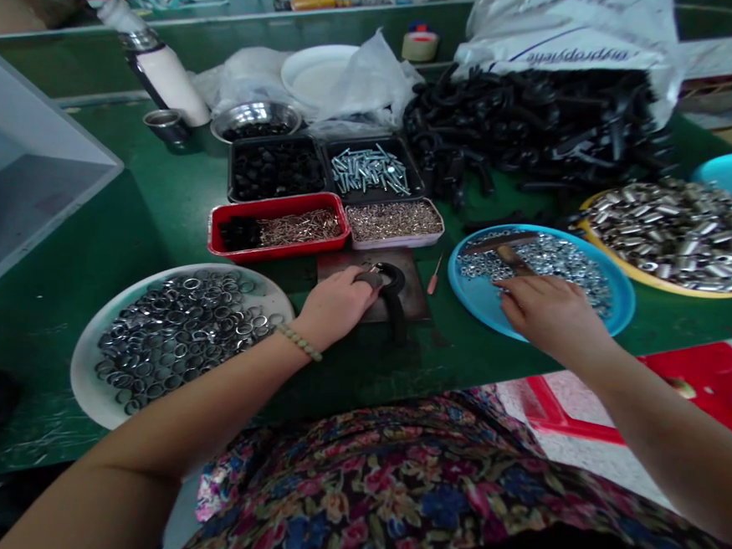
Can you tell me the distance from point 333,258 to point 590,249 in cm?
40.5

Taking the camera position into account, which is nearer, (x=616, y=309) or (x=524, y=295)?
(x=524, y=295)

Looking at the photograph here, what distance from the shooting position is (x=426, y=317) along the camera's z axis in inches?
14.56

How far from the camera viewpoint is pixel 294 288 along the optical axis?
0.388m

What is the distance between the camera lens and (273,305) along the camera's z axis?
368 mm

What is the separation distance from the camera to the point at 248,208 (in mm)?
387

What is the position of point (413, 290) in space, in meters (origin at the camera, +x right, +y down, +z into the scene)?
(0.067, 0.030, 0.383)

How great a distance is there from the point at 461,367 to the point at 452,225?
30.4 centimetres

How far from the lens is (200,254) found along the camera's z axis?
41.7 cm

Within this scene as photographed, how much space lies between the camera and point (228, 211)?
0.379 m

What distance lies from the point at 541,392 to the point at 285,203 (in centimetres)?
111.7

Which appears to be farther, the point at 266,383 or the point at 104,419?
the point at 104,419

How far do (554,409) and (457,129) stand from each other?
1140 mm

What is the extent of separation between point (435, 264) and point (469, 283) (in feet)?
0.212

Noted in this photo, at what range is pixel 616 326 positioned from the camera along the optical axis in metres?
0.373

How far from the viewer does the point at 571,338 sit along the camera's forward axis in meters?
0.266

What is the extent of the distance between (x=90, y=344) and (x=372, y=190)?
1.761 ft

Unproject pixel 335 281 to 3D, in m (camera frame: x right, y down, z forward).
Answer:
(-0.037, 0.010, 0.300)

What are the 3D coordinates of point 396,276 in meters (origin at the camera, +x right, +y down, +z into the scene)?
(0.042, 0.003, 0.369)

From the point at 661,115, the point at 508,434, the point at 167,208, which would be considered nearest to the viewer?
the point at 508,434

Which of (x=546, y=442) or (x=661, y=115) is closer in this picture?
(x=661, y=115)

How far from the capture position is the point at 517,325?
1.003 ft

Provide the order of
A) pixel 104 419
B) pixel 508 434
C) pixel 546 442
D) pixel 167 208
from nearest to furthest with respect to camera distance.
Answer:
pixel 104 419, pixel 508 434, pixel 167 208, pixel 546 442
